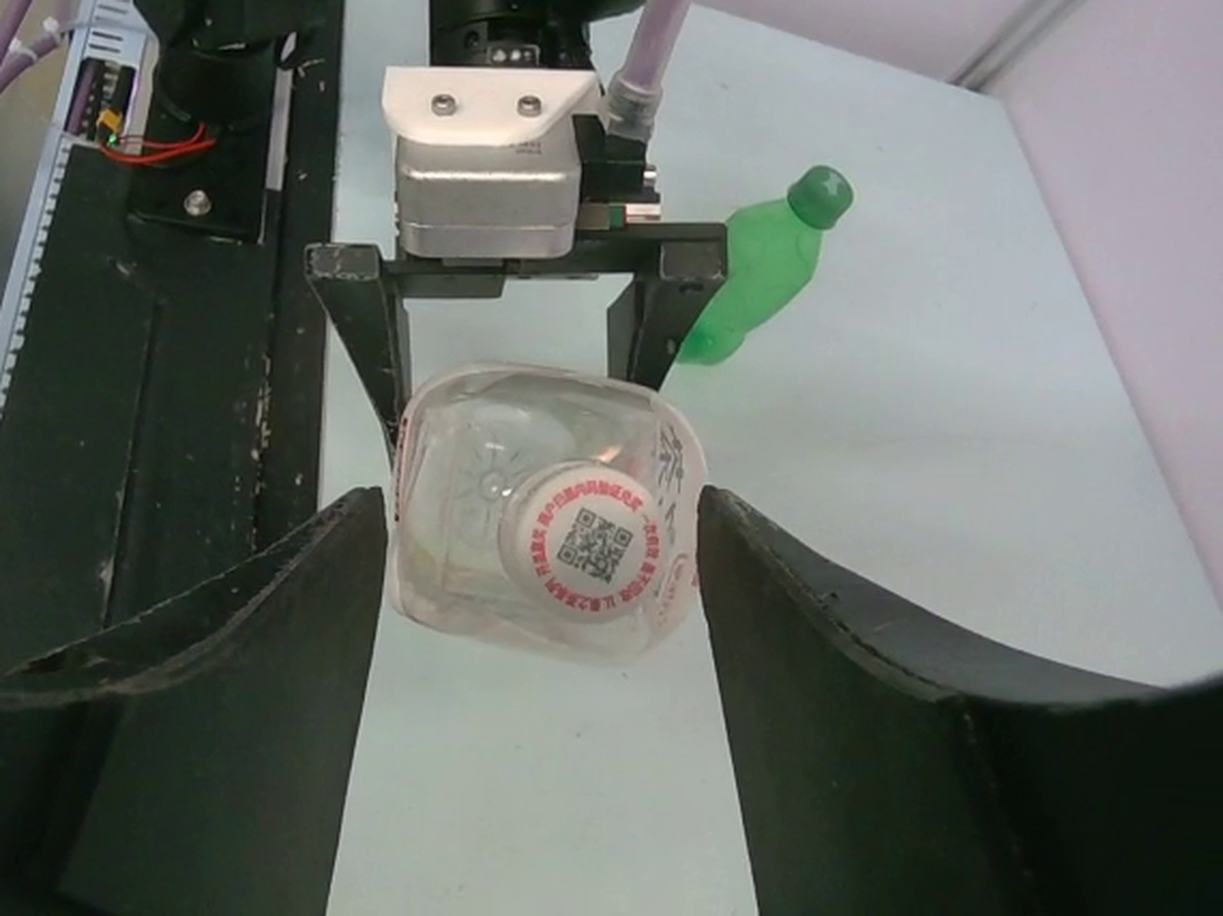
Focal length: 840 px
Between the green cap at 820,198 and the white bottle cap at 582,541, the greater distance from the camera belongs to the green cap.
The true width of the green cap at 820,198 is 3 centimeters.
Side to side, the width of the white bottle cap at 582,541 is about 3 centimeters.
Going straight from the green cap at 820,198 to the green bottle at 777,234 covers 3 centimeters.
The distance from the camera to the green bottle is 47 centimeters.
